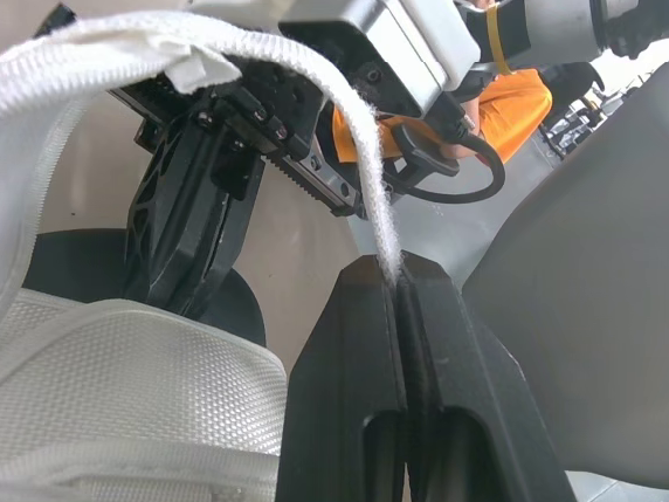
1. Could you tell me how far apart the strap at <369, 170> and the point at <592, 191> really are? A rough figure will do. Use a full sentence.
Between the strap at <369, 170> and the point at <592, 191>, the distance is 9 inches.
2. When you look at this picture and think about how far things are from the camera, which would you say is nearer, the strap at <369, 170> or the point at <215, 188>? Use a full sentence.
Of the two, the strap at <369, 170> and the point at <215, 188>, the one nearest the camera is the strap at <369, 170>.
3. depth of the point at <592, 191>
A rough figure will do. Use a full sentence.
The distance from the camera to the point at <592, 191> is 10 inches.
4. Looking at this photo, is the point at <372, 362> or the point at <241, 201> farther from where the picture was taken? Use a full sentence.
Ranking the point at <372, 362> and the point at <241, 201> by depth, the farther comes out as the point at <241, 201>.
